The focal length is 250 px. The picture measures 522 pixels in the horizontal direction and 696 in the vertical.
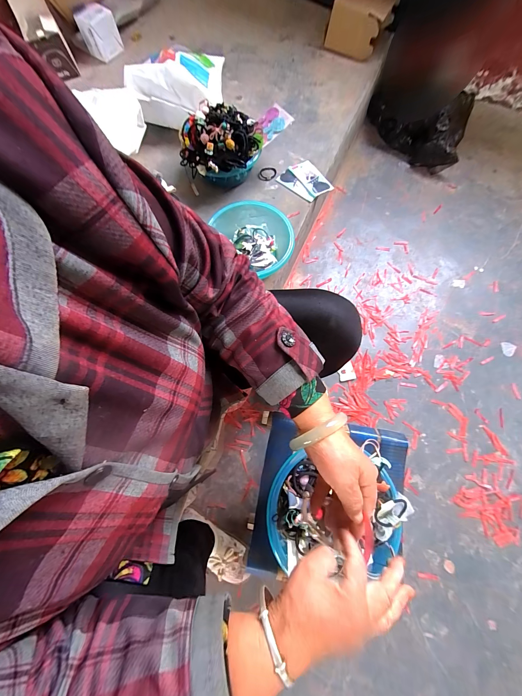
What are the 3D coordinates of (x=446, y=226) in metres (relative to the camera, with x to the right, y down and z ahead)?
(0.702, -0.460, 0.960)

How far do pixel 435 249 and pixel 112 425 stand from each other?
3.731ft

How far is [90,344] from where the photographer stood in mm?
173

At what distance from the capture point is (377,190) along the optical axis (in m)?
1.013

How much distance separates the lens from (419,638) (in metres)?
0.624

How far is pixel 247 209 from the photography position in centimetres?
75.2

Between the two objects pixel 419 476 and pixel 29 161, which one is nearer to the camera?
pixel 29 161

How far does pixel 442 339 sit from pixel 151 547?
94.2 centimetres

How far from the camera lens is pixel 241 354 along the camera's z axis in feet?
1.019

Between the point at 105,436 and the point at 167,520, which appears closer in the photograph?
the point at 105,436

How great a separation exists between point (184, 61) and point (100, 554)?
1.227m

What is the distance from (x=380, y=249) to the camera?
93.9 centimetres

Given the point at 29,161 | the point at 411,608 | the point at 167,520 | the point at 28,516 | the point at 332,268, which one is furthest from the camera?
the point at 332,268

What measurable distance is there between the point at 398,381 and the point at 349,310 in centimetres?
54.8

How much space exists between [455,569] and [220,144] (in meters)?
1.279

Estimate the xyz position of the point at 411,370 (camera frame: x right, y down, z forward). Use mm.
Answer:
(480, 70, 806)

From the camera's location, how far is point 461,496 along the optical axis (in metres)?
0.711

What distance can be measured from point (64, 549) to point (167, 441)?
0.096m

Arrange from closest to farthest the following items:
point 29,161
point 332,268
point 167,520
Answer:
point 29,161
point 167,520
point 332,268

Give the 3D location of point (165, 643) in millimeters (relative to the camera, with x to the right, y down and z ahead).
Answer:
(-83, 258, 220)

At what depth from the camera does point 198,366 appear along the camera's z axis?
0.273 metres

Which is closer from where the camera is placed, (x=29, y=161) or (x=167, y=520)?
(x=29, y=161)

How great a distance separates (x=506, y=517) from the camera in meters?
0.695
